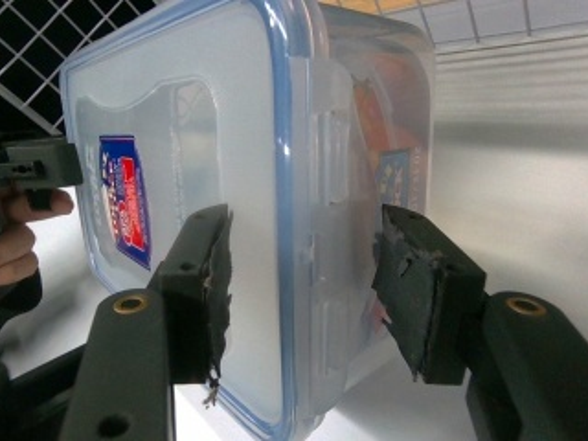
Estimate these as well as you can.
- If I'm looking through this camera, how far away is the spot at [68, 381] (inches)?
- Around 2.4 in
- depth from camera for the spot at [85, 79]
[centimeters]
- Around 20.2 cm
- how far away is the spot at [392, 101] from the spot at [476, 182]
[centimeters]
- Around 9.2 cm
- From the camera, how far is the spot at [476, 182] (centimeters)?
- Around 17.8 cm
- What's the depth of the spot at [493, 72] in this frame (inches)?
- Around 8.4 in
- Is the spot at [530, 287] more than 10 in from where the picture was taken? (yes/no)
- No
